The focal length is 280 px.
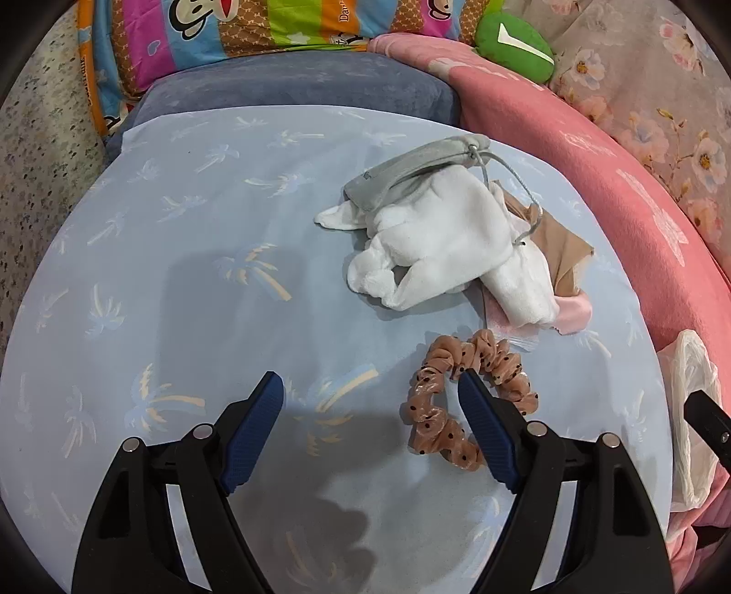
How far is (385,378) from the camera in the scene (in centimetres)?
13.8

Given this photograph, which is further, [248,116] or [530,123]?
[530,123]

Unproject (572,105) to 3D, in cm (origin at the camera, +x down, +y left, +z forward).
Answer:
(-77.1, -80.0, 69.7)

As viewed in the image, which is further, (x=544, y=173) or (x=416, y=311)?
(x=544, y=173)

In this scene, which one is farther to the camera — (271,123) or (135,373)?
(271,123)

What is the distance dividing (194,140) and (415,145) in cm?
25.2

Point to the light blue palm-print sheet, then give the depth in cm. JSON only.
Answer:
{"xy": [182, 273], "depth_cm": 14.9}

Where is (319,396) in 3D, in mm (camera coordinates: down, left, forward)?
(47, 25, 128)

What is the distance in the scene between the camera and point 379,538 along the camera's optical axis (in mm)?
95

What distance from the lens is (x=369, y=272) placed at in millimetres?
151

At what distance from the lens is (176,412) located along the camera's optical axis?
0.357 feet

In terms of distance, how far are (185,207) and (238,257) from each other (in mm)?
81

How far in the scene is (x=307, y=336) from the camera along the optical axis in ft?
0.47

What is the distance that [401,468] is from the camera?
0.378ft

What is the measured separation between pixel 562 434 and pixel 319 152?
0.974 feet

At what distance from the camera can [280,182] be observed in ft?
0.67

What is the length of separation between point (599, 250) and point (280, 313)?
0.33 meters

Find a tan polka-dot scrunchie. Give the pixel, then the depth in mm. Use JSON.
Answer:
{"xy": [426, 404], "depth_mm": 119}

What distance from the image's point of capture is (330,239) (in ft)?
0.59
